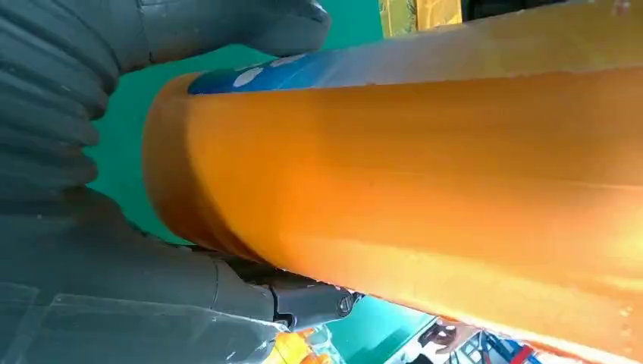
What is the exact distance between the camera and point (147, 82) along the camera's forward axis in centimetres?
19.2

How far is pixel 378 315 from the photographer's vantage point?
560 mm

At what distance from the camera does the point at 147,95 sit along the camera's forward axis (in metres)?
0.195

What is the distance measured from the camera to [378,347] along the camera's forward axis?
2.116ft
